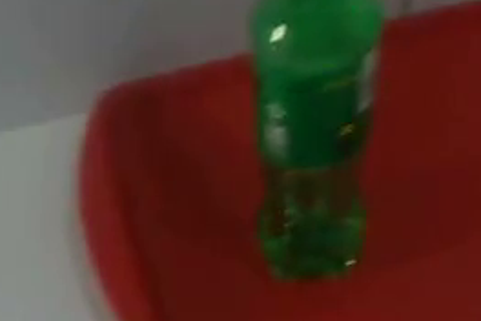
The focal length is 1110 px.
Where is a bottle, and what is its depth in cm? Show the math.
Position in the image: (317, 17)
Edges: (254, 54), (374, 65)
Size in the image = √((374 - 254)² + (65 - 54)²) = 121 px
Real size ≈ 5.5 cm
Distance = focal length × real size / size in the image = 1110 × 5.5 / 121 = 50.5 cm
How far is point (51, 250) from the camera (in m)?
0.641
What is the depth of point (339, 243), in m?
0.601
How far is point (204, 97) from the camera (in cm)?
71.3
